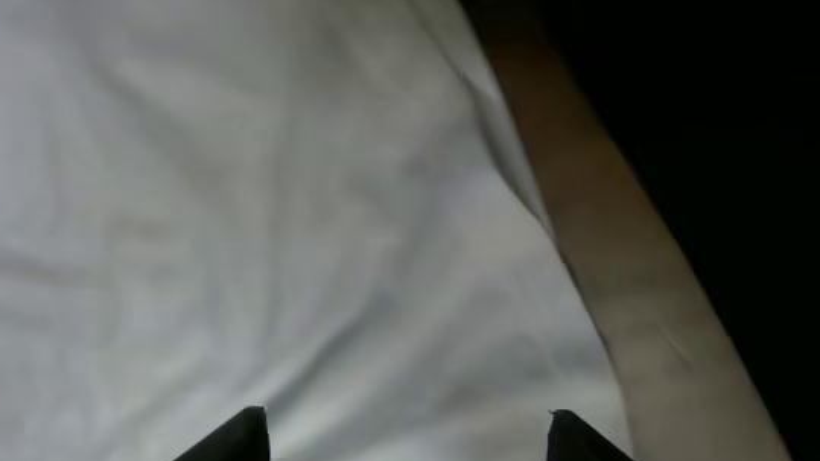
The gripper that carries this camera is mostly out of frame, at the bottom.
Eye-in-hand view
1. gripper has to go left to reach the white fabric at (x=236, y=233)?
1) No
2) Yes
2
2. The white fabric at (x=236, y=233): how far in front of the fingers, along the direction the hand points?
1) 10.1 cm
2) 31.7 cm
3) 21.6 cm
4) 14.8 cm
1
